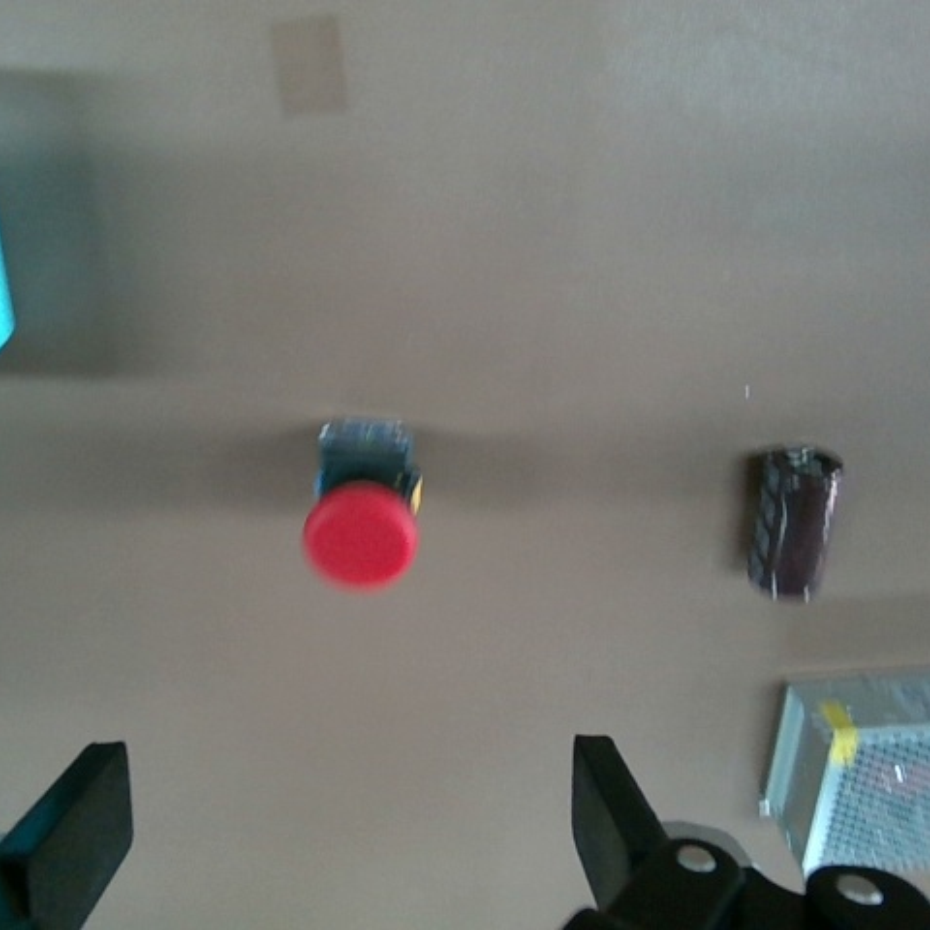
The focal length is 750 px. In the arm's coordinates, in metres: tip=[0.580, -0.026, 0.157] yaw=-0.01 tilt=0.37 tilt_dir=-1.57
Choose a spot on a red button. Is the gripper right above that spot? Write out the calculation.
Red button: at (361, 533)
Spot straight below the gripper: (369, 525)
Offset right in the picture: about -0.003 m
Offset up in the picture: about -0.003 m
Picture right, in the arm's axes = (cos(yaw), sin(yaw)) = (cos(-0.01), sin(-0.01)) = (1.000, -0.010)
Picture up, in the arm's axes = (-sin(yaw), cos(yaw)) = (0.010, 1.000)
Move = offset right * picture right + offset up * picture up = -0.003 * (1.000, -0.010) + (-0.003) * (0.010, 1.000) = (-0.003, -0.003) m
New position = tip + move = (0.580, -0.026) + (-0.003, -0.003) = (0.577, -0.029) m
Distance to move = sqrt((-0.003)^2 + (-0.003)^2) = 0.004 m
Lined up (within 0.02 m)? 0.004 < 0.02, so yes
